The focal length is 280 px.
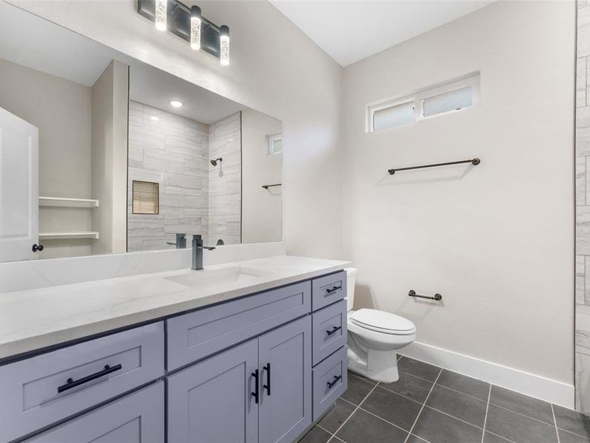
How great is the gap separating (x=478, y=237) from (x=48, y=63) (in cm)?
256

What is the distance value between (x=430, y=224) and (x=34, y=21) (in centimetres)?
250

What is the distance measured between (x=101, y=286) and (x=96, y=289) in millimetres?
50

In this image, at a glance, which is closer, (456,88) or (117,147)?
(117,147)

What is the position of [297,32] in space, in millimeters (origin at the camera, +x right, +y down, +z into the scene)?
(13, -1493, 2182)

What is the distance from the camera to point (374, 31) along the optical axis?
2221 millimetres

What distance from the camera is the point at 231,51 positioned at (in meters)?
1.67

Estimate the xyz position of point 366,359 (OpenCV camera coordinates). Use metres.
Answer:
(0.51, 1.00, 2.04)

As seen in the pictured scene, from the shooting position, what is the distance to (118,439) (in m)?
0.71

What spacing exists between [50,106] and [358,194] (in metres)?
2.20

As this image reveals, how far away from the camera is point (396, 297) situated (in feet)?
7.81

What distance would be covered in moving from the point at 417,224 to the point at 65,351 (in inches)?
89.4

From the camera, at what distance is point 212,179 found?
63.0 inches

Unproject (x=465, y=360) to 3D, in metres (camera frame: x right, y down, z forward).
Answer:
(1.23, 1.01, 2.08)

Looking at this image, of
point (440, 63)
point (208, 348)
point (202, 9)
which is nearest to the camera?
point (208, 348)

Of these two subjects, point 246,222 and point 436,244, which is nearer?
point 246,222

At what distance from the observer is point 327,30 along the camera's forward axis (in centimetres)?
220

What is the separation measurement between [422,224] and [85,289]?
221 cm

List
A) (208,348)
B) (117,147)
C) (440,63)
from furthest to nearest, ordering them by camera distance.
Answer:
(440,63) > (117,147) > (208,348)

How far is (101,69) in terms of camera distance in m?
1.13

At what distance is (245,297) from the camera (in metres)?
1.06

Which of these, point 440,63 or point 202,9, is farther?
point 440,63

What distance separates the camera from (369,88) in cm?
255
